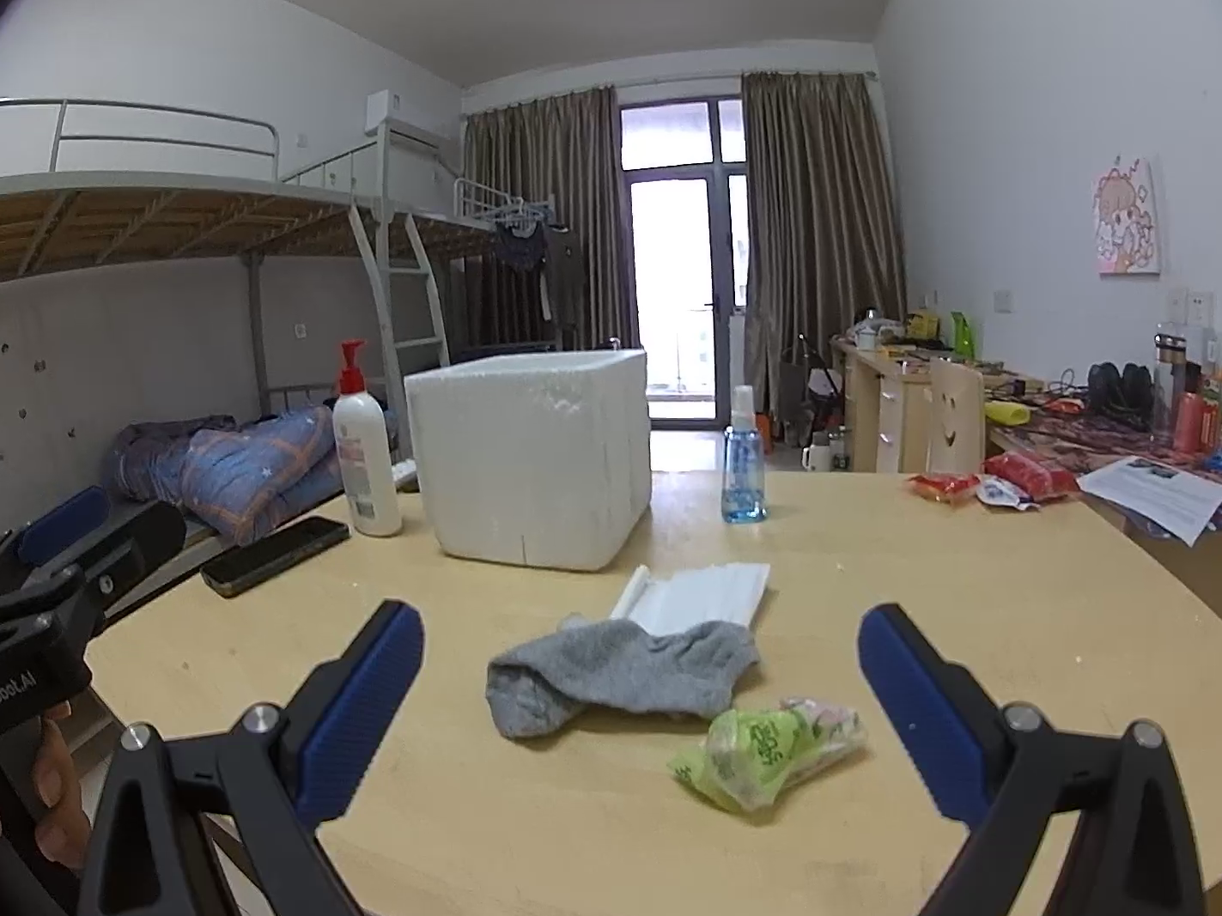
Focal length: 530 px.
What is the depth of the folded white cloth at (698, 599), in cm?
35.7
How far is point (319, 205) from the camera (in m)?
1.542
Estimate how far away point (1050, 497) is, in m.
0.460
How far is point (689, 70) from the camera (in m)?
3.210
